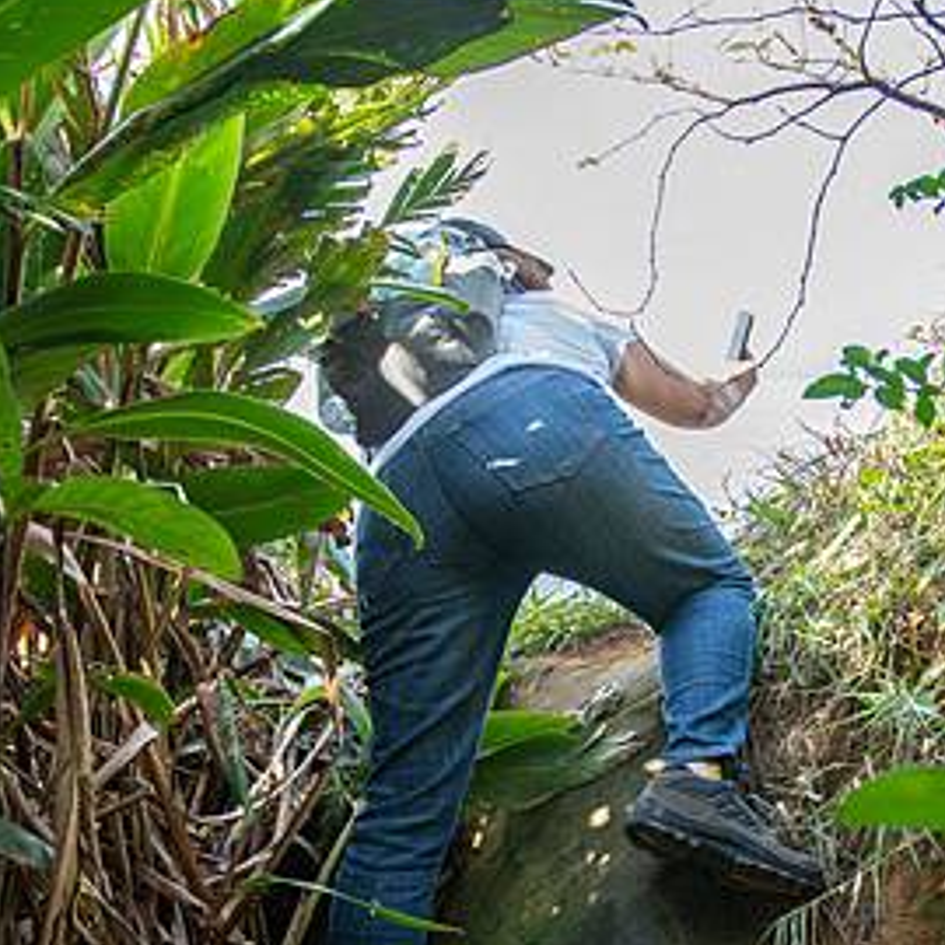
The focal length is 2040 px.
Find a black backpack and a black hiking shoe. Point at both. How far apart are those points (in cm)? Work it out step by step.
Black backpack: pixel (414, 334), depth ≈ 283.0 cm
Black hiking shoe: pixel (719, 834), depth ≈ 247.9 cm
Offset in the image plane ≈ 76.9 cm
Depth offset = 283.0 - 247.9 = 35.1 cm
Distance = √(offset in the image plane² + depth offset²) = √(76.9² + 35.1²) = 84.5 cm
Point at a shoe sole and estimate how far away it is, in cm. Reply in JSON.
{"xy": [719, 862], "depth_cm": 249.3}
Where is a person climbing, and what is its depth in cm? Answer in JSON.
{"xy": [463, 593], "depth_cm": 271.2}
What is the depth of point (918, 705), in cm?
259.5
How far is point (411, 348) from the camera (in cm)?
283.8
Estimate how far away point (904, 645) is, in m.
2.73
